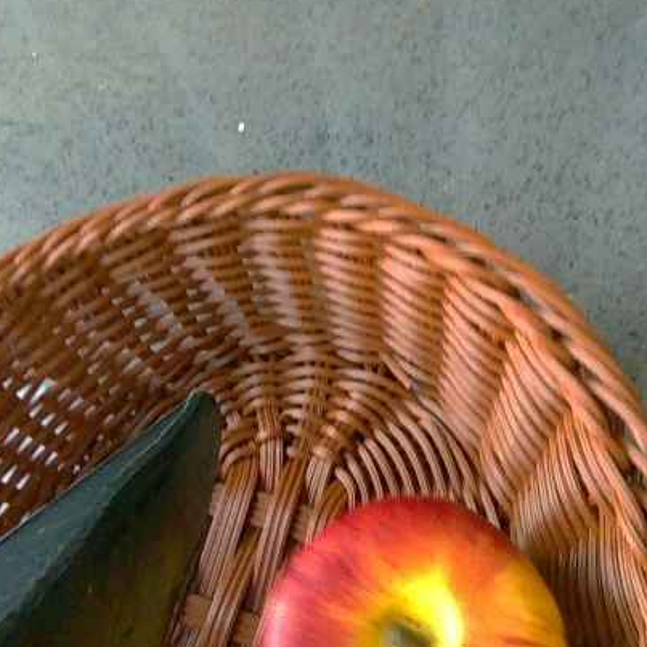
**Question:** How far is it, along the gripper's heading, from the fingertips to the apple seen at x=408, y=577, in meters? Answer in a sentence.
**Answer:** Depth-wise, along the approach, the apple seen at x=408, y=577 lies in front of the fingers by 0.008 m.

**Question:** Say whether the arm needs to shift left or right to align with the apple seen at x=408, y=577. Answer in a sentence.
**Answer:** To bring the tool in line with the apple seen at x=408, y=577, nudge it left.

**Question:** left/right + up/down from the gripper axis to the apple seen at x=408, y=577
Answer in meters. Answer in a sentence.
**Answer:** It's 0.010 m to the left and 0.052 m down in the gripper's frame.

